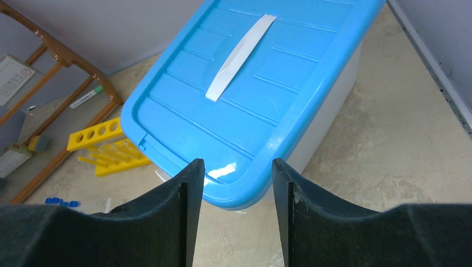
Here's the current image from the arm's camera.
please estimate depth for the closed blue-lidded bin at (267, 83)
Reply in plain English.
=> The closed blue-lidded bin at (267, 83) sits about 27 cm away.
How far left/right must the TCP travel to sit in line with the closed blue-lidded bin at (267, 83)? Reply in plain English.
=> Should be 3 cm to the right.
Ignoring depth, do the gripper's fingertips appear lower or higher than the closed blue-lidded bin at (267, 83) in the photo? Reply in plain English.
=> In the photo, the gripper's fingertips appear lower than the closed blue-lidded bin at (267, 83).
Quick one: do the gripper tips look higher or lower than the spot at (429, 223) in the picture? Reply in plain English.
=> The gripper tips are higher in the picture.
